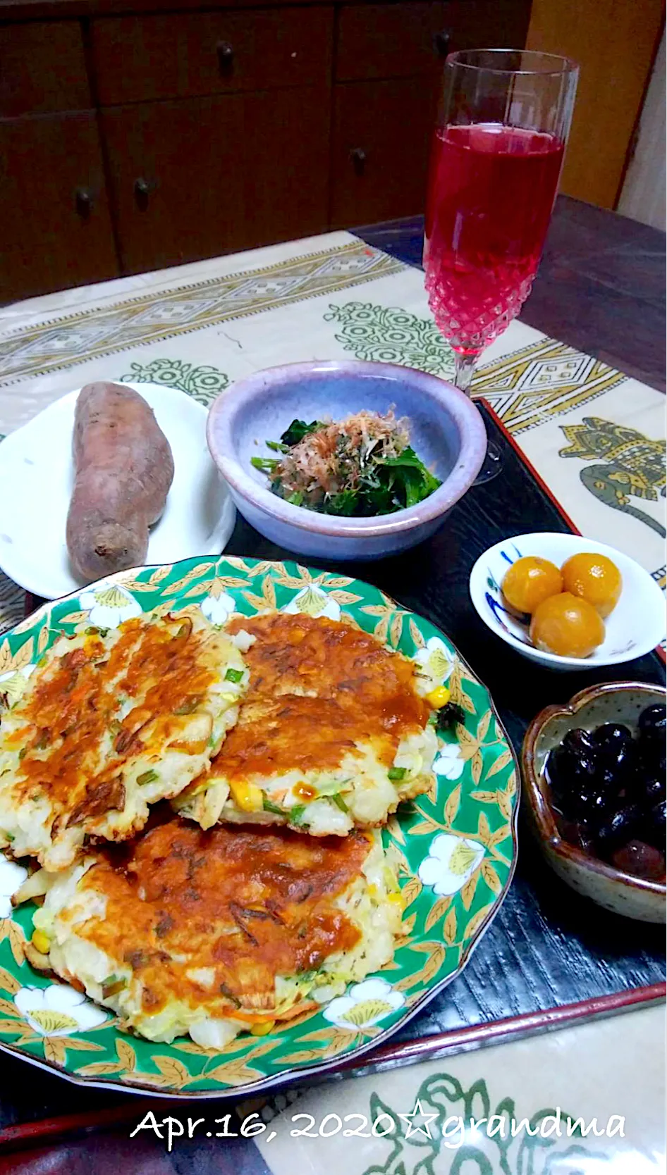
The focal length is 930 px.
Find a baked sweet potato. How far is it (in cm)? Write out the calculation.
Location: (114, 480)
Edges: (107, 573), (121, 388)
Size in the image = √((121 − 107)² + (573 − 388)²) = 186 px
Actual size ≈ 9.1 cm
Distance = focal length × actual size / size in the image = 930 × 9.1 / 186 = 45.5 cm
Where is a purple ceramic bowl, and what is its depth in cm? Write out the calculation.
Location: (338, 399)
Edges: (209, 446), (484, 454)
Size in the image = √((484 − 209)² + (454 − 446)²) = 275 px
Actual size ≈ 13.9 cm
Distance = focal length × actual size / size in the image = 930 × 13.9 / 275 = 47.0 cm
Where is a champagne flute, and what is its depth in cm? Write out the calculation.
Location: (491, 194)
Edges: (480, 480), (515, 49)
Size in the image = √((515 − 480)² + (480 − 49)²) = 432 px
Actual size ≈ 20.4 cm
Distance = focal length × actual size / size in the image = 930 × 20.4 / 432 = 43.9 cm
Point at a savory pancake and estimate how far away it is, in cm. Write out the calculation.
Location: (218, 926)
Edges: (34, 940), (401, 909)
Size in the image = √((401 − 34)² + (940 − 909)²) = 368 px
Actual size ≈ 12.4 cm
Distance = focal length × actual size / size in the image = 930 × 12.4 / 368 = 31.3 cm
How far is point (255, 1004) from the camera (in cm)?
30.0
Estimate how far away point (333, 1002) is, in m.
0.30
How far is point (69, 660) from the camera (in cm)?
38.3
